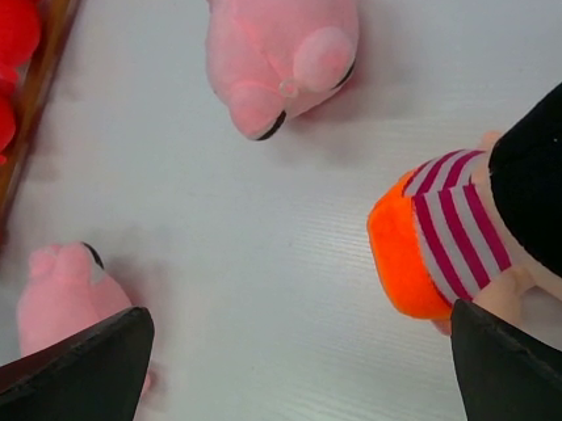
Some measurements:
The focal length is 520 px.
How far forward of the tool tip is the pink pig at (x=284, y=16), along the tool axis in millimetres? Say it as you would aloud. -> two hundred sixteen millimetres
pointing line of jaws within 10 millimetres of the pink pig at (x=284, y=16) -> no
